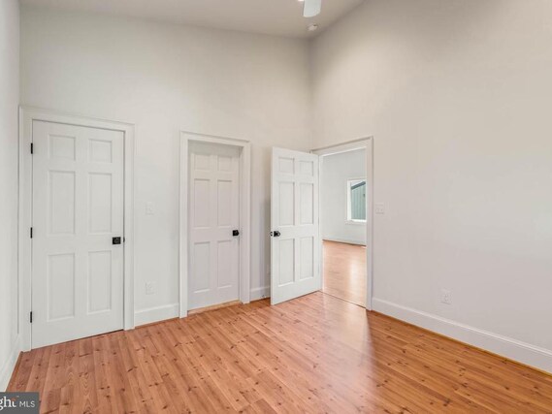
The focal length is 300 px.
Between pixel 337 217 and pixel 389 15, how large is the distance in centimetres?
687

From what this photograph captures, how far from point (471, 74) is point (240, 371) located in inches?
130

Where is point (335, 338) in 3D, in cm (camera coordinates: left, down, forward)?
(-58, 128, 287)

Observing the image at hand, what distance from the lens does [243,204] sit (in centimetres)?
391

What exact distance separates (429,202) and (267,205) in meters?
2.03

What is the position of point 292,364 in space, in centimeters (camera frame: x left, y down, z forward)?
(-14, 128, 242)

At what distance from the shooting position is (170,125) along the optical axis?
3.42 metres

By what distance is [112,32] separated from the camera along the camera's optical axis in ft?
10.2

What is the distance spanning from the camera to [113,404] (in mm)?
1955

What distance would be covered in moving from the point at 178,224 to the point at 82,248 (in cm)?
94

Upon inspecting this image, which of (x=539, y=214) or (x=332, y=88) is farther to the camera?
(x=332, y=88)

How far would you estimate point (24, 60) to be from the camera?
2.75 meters

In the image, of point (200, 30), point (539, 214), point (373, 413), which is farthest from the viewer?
point (200, 30)

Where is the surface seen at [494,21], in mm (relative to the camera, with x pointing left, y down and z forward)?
(-1928, -1636, 2579)

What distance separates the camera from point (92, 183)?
3.01 meters

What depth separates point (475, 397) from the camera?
77.7 inches

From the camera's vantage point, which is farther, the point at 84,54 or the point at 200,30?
the point at 200,30

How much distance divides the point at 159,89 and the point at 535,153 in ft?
12.0

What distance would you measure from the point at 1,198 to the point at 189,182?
173cm

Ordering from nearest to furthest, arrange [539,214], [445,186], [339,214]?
1. [539,214]
2. [445,186]
3. [339,214]

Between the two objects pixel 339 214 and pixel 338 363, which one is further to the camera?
pixel 339 214

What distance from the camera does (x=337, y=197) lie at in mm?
9786

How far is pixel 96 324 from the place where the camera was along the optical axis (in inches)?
119
